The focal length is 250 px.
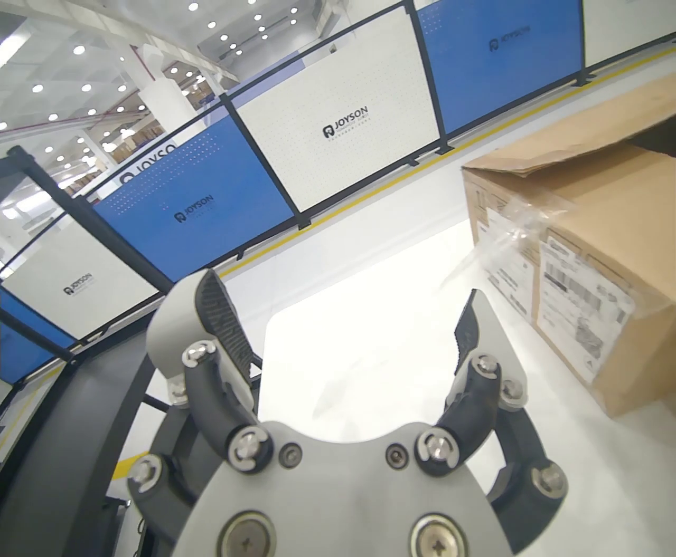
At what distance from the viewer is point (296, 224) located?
2436mm

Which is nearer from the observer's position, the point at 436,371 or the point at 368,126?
the point at 436,371

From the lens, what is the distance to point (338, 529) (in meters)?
0.046

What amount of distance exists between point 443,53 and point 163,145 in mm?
2337

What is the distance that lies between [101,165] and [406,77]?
186.93 inches

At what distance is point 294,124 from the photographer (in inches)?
78.23

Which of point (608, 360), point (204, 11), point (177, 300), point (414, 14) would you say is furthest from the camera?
point (204, 11)

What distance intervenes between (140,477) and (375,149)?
249.5 cm

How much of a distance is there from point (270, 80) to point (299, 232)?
119.0cm

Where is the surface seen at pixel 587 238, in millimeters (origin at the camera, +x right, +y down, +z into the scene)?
(158, -26, 155)

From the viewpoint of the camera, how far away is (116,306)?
2361mm

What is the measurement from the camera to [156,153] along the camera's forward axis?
1.891m

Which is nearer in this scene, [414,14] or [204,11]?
[414,14]

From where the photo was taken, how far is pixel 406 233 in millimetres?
1661

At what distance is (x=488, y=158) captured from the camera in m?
0.265

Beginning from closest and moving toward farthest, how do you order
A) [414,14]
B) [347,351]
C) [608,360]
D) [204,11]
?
[608,360] → [347,351] → [414,14] → [204,11]

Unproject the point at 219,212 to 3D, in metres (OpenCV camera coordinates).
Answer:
(-1.107, -0.592, 2.206)

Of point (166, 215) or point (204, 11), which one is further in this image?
point (204, 11)

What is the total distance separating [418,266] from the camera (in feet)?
1.445

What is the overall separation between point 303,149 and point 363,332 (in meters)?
2.101

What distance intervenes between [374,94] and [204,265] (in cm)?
216.0

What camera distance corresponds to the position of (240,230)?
7.677 ft

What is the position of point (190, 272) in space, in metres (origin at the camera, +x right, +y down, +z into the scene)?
(-1.532, -0.058, 2.467)
